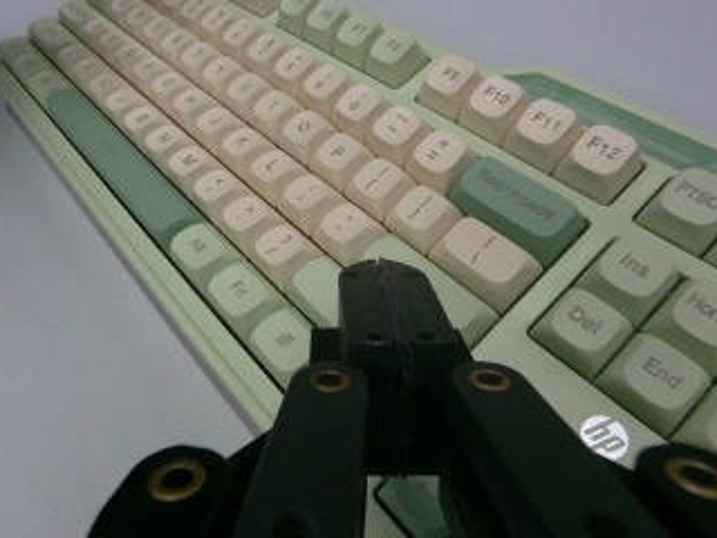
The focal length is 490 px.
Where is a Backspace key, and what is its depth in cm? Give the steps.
Pixel: (516, 207)
Edge pixels: (465, 172), (569, 242)
Span in the image = sqrt((569 - 465)^2 + (242 - 172)^2) = 125 px
Actual span: about 3.6 cm
Depth = focal length * actual span / span in the image = 490 * 3.6 / 125 = 14.1 cm
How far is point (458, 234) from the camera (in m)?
0.14
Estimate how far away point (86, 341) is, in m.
0.18
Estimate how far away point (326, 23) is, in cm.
19.7
